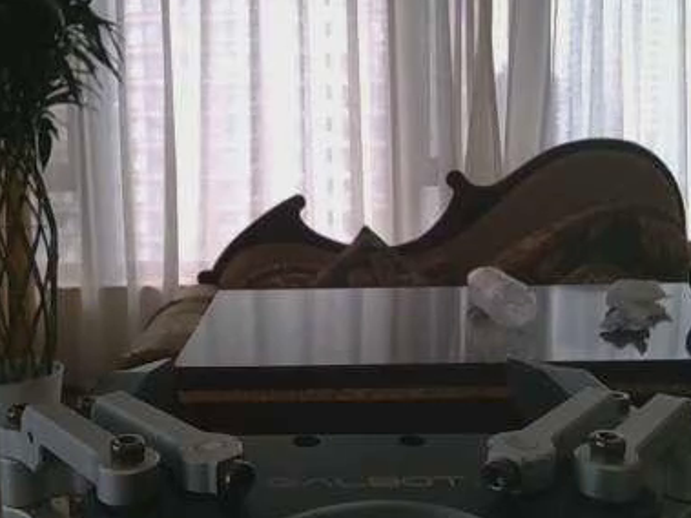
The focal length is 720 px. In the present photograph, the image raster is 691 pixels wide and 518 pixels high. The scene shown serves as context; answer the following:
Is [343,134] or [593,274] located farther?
[343,134]

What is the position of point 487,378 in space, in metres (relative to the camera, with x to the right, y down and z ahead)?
(0.160, 0.134, 0.835)

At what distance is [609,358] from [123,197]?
98.59 inches

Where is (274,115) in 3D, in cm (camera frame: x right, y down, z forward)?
(-30.4, -61.0, 299.0)

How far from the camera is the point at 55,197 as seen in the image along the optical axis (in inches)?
116.51

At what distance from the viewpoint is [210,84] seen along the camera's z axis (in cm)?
294.9

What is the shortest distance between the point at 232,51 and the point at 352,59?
1.665 feet

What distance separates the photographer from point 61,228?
2.975 meters

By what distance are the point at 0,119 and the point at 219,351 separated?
1.691 meters

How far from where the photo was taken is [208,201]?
118.87 inches

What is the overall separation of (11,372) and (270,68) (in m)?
1.553

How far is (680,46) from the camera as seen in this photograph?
10.108 feet

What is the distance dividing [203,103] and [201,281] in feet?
2.964

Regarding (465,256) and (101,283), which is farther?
(101,283)

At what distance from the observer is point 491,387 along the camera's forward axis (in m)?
0.834

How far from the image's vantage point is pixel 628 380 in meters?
0.847

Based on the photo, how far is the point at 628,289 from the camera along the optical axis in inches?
44.33

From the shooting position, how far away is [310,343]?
2.976 feet

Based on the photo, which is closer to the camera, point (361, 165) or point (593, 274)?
point (593, 274)

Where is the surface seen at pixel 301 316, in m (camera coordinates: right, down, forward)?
(-0.065, 0.081, 1.051)

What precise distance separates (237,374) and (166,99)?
92.67 inches
